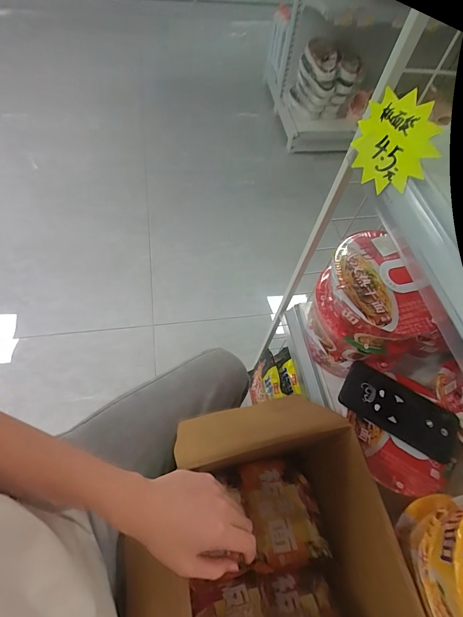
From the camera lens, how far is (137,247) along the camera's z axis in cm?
137.5

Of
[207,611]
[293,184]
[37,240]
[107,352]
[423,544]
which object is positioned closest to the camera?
[423,544]

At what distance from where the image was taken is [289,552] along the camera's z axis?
0.493m

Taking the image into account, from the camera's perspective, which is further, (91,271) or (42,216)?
(42,216)

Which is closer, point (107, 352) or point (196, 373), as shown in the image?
point (196, 373)

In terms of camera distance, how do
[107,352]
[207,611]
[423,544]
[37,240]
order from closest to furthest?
1. [423,544]
2. [207,611]
3. [107,352]
4. [37,240]

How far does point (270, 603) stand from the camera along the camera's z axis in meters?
0.490

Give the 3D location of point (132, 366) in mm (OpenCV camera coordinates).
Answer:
(-328, 193, 1117)

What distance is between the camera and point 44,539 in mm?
284

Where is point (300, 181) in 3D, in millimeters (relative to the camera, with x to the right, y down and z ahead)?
(309, -574, 1522)

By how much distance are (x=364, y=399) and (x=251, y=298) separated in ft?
2.706

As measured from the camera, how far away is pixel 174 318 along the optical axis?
1.203 meters

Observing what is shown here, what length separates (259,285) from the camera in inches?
52.34

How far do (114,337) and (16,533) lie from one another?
92.9cm

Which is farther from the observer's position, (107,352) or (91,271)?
(91,271)

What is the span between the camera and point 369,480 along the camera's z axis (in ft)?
1.399

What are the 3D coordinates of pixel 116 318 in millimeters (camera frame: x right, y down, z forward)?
(-402, 36, 1180)

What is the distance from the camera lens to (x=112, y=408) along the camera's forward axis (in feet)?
1.621

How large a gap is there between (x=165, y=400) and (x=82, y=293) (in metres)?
0.888

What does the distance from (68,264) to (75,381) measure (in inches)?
19.22

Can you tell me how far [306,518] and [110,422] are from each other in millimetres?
328

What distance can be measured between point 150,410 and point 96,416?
75 mm

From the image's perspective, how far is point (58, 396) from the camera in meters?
1.046
